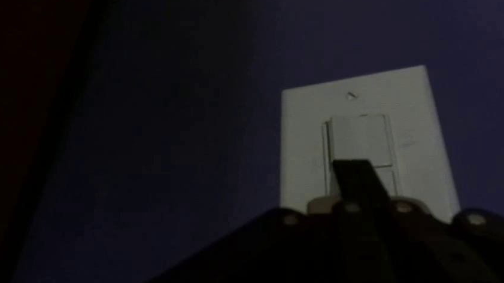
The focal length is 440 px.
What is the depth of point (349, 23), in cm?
26.3
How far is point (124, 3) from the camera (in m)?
0.341
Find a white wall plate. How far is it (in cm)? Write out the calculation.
Position in the image: (363, 117)
Edges: (281, 143), (443, 143)
Size in pixels = 443 - 281 = 162 px
Actual size ≈ 7.9 cm
Distance from the camera = focal length * actual size / size in pixels = 440 * 7.9 / 162 = 21.5 cm
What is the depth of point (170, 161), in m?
0.249
